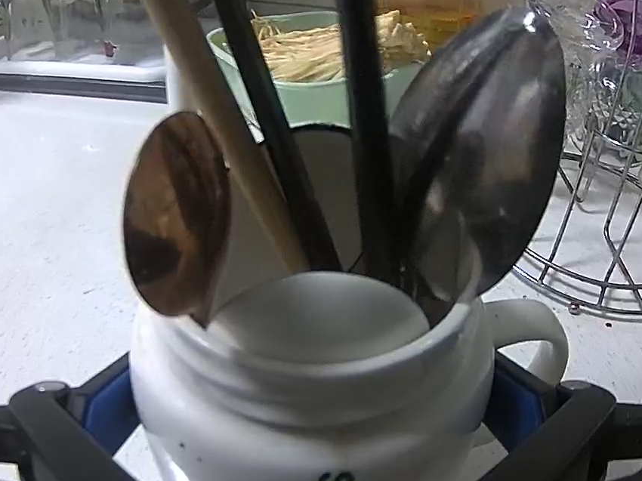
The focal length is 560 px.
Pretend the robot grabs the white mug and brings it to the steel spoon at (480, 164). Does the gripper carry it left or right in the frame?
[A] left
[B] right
[B]
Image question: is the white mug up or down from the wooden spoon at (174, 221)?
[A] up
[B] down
[B]
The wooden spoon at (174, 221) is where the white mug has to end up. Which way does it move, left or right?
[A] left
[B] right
[A]
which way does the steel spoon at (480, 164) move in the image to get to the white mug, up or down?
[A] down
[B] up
[A]
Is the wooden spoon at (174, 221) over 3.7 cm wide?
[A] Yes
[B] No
[B]
